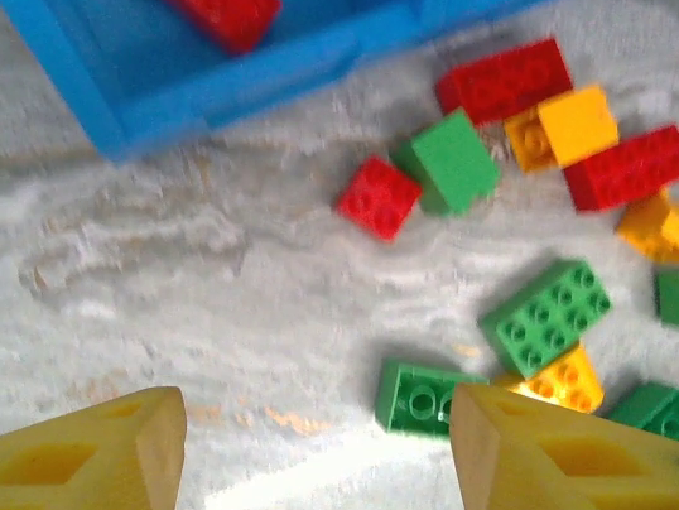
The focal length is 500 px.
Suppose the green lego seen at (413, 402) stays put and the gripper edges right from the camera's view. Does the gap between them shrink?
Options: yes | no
yes
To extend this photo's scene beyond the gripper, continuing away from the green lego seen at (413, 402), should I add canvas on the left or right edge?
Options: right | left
left
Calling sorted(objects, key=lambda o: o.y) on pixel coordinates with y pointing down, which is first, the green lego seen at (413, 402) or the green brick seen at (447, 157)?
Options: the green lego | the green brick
the green brick
